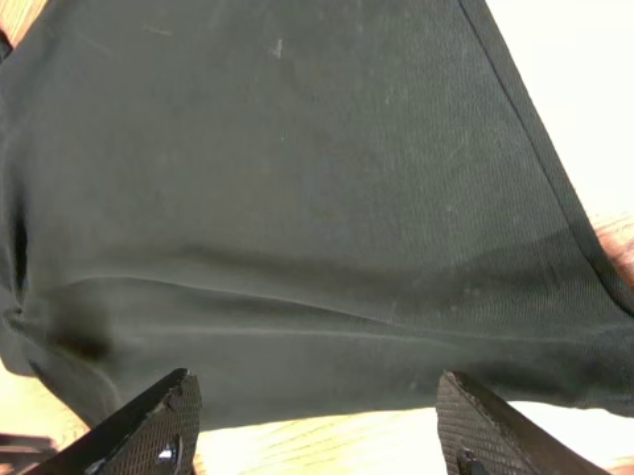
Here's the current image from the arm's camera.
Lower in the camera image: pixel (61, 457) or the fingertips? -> pixel (61, 457)
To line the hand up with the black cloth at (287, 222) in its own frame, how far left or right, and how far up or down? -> 2.1 cm to the left and 4.0 cm down
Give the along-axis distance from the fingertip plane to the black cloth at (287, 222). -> 19.3 cm
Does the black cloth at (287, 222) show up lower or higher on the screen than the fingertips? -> higher
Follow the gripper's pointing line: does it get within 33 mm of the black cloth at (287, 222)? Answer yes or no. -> no
